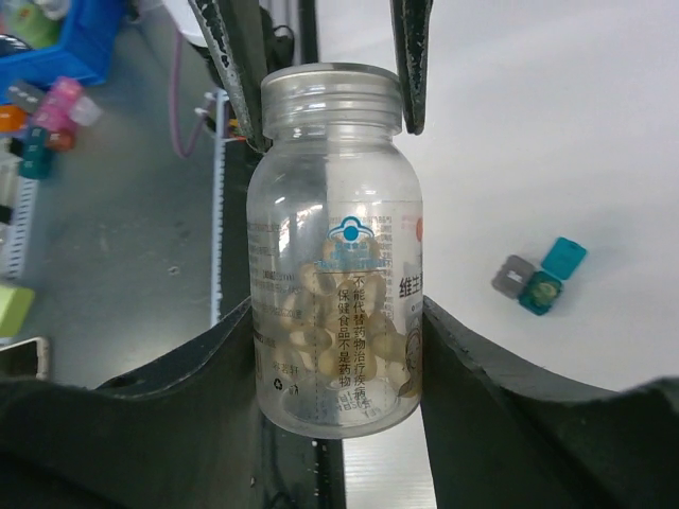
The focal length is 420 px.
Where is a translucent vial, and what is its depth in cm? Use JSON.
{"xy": [335, 198], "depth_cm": 10.1}
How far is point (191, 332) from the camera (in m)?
0.52
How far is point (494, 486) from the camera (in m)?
0.07
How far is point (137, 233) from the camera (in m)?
0.58
